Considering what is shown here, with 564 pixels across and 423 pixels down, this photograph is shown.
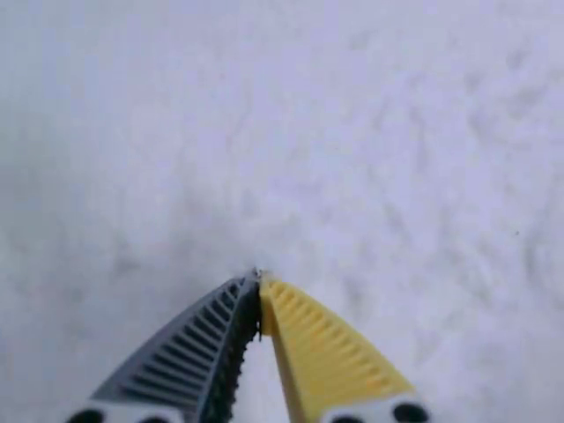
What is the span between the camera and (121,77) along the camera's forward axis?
0.583ft

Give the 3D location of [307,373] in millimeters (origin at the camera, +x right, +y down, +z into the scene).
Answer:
(5, 35, 87)

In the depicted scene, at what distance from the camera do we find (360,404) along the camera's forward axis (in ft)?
0.255

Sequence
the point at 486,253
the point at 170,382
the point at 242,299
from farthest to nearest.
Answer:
the point at 486,253 → the point at 242,299 → the point at 170,382

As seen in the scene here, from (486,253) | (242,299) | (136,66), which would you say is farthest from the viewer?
(136,66)

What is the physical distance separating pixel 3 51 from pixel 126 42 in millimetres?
60

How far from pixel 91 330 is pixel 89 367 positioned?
13 mm

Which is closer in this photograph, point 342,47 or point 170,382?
point 170,382

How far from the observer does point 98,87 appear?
0.582 feet

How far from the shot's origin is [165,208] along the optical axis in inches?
6.46

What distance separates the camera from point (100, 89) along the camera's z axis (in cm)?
17.7

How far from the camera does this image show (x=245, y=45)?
17.7 cm

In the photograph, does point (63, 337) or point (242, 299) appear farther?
point (63, 337)

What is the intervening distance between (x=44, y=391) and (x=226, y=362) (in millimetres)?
104

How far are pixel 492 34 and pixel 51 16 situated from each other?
0.657 feet

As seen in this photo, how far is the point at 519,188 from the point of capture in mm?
158

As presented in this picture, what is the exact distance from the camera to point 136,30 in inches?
7.19

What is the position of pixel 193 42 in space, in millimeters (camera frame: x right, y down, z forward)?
(-40, -77, 179)

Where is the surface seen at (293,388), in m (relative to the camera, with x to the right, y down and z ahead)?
(0.003, 0.038, 0.087)

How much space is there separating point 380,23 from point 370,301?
12.0cm

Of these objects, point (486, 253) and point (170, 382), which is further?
point (486, 253)

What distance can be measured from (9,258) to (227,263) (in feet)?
0.297

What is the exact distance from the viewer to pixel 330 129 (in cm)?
16.7
